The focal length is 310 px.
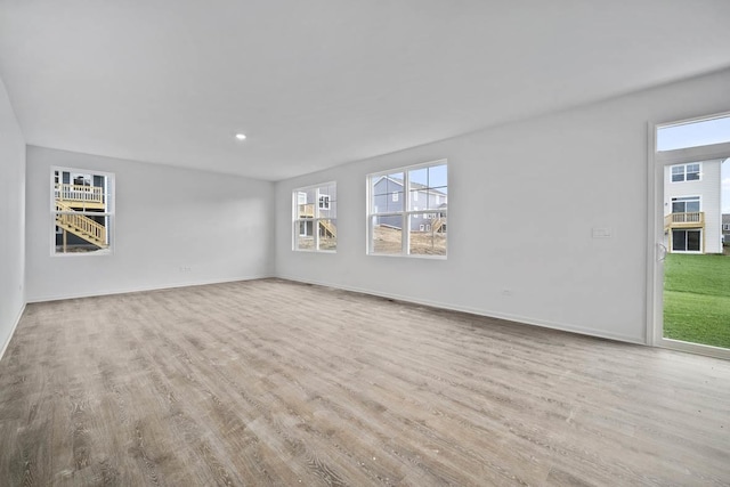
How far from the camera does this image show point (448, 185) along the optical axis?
4.76 m

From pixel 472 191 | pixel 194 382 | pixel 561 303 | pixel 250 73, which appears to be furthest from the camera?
pixel 472 191

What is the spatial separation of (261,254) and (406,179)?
4.67m

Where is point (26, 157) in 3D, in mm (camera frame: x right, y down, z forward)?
(-5517, -1395, 5020)

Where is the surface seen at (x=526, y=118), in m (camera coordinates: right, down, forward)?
(2.05, -1.59, 3.91)

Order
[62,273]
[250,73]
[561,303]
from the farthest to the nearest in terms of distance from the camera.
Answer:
1. [62,273]
2. [561,303]
3. [250,73]

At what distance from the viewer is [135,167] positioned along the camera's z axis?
6.09m

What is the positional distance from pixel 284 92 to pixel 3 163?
277 cm

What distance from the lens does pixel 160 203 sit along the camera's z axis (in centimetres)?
641

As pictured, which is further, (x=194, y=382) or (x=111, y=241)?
(x=111, y=241)

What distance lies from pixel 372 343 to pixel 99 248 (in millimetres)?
5838

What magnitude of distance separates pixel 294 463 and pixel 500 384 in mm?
1598

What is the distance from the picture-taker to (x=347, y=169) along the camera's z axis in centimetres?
636

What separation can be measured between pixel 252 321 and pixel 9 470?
2.63 m

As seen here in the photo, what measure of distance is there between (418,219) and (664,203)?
3.04 metres

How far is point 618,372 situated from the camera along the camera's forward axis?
101 inches

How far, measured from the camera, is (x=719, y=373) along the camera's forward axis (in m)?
2.53

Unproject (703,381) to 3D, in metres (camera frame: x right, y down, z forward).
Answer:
(2.63, 1.07, 2.39)

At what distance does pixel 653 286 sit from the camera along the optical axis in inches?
123

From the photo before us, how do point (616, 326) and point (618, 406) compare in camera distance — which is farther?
point (616, 326)

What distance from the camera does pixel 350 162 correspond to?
20.4ft

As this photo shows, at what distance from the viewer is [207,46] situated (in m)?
2.43

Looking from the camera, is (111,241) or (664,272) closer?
(664,272)
